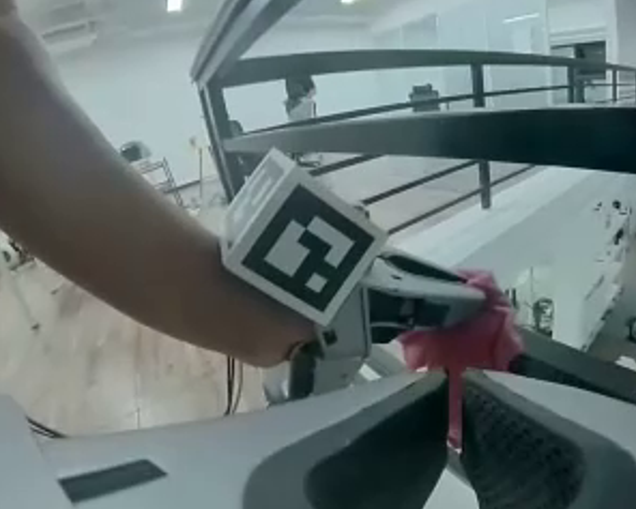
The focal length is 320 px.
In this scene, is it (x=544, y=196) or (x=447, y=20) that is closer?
(x=544, y=196)

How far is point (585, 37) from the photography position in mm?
4486

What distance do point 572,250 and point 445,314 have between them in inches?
125.04

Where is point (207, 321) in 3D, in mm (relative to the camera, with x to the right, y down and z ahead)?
(-69, 40, 212)

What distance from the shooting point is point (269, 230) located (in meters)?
0.188

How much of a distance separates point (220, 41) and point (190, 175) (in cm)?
629.2

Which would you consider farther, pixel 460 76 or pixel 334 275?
pixel 460 76

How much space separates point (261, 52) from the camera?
6.034 m

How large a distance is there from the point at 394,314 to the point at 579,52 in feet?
30.086

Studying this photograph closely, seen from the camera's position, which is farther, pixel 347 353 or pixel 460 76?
pixel 460 76

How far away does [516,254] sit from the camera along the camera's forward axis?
156.5 cm

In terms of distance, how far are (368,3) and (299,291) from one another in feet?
25.606

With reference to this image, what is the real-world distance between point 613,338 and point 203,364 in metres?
4.276

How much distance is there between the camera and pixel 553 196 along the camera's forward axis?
1.602 meters

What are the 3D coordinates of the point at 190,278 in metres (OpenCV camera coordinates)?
(-0.077, 0.015, 0.208)

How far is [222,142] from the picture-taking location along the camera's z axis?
906 millimetres

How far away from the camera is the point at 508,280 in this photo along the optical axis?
5.296 ft

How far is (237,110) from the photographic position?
6302mm

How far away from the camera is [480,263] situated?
1.386 meters

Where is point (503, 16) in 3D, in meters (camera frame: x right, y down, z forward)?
(2.582, -3.792, 3.672)

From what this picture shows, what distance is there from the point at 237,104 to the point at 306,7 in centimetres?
241.6

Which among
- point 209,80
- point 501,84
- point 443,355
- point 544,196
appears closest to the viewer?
point 443,355

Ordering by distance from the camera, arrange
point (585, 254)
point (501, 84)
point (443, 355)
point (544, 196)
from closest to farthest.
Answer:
point (443, 355) < point (544, 196) < point (585, 254) < point (501, 84)
